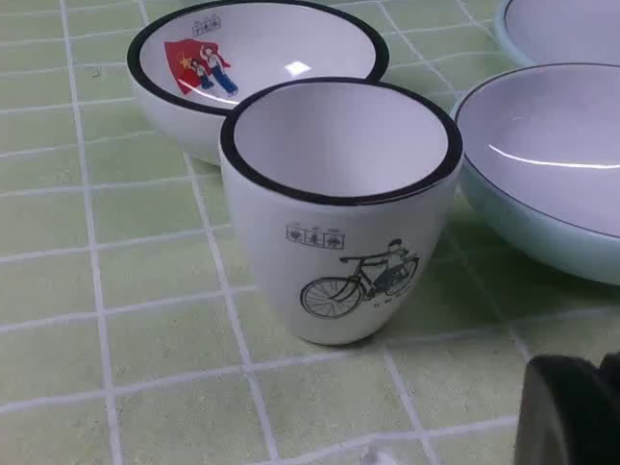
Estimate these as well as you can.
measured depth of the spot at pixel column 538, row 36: 0.481 m
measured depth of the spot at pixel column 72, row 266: 0.339 m
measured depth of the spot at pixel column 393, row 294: 0.283 m
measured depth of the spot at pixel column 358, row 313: 0.286 m
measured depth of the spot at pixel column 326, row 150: 0.312 m
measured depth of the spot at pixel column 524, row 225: 0.311 m
